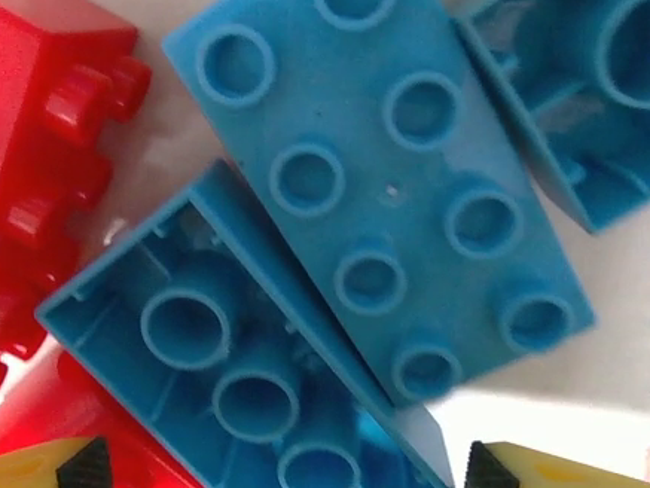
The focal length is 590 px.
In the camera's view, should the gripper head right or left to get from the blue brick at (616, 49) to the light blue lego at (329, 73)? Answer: left
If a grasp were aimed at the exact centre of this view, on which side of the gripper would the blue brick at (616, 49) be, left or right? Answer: right
